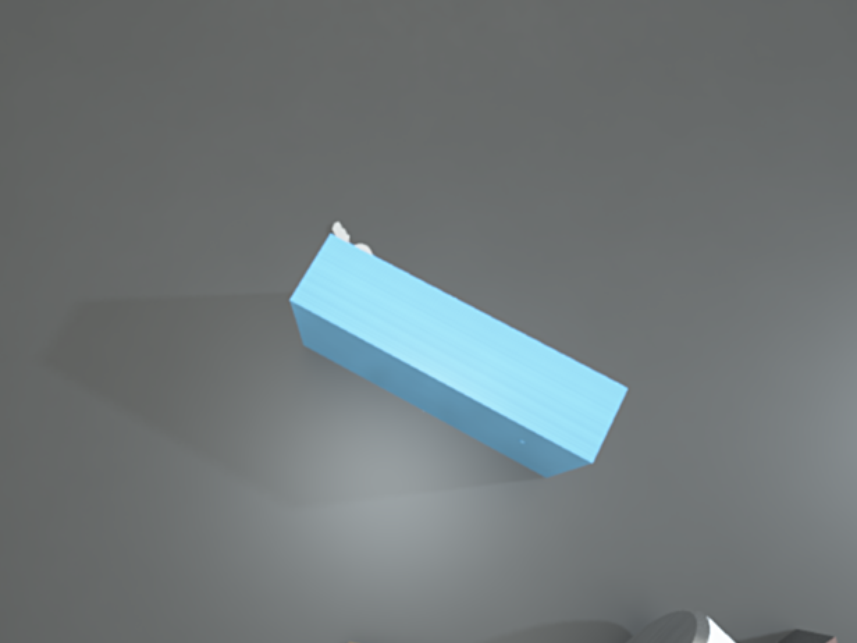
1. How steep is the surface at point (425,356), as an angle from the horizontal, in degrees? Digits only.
0
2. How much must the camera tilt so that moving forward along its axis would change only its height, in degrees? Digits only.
18
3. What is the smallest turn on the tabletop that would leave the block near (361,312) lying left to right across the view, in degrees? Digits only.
28
